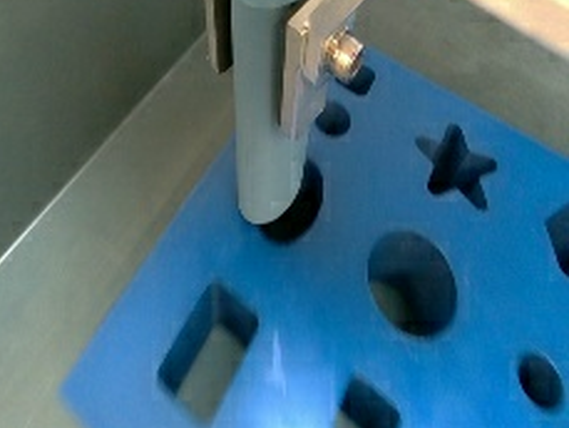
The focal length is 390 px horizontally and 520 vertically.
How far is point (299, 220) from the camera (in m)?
0.235
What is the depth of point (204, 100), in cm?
30.2
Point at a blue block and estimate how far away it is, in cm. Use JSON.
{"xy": [460, 376], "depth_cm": 16.6}
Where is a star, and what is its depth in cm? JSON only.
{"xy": [455, 167], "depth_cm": 23.4}
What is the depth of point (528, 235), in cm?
19.8
